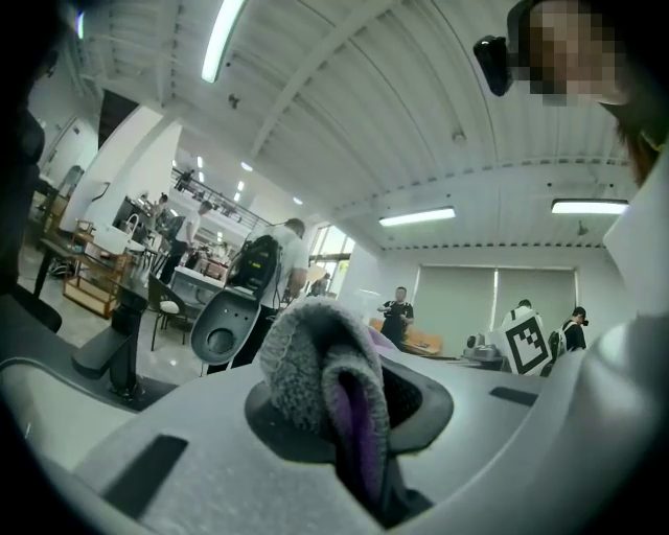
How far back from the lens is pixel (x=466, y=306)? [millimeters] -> 2853 mm
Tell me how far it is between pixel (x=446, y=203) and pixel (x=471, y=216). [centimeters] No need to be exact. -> 56 cm
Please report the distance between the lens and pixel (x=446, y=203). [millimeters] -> 2137 mm
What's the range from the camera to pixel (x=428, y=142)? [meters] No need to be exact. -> 1.40 m
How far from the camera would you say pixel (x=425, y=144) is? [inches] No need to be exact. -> 56 in
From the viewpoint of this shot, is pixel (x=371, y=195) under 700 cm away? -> Yes
